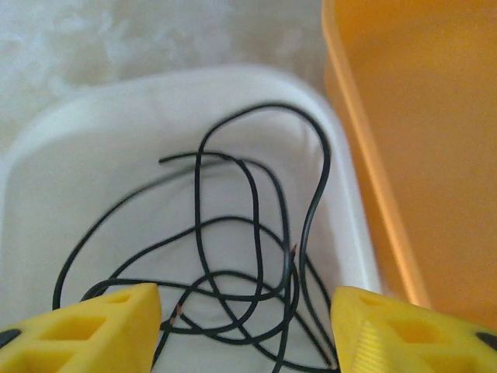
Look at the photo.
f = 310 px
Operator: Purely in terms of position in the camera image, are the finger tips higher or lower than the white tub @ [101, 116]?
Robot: lower
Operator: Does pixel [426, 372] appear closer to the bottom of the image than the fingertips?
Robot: yes
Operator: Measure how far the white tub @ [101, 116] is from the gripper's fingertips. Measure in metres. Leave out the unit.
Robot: 0.121
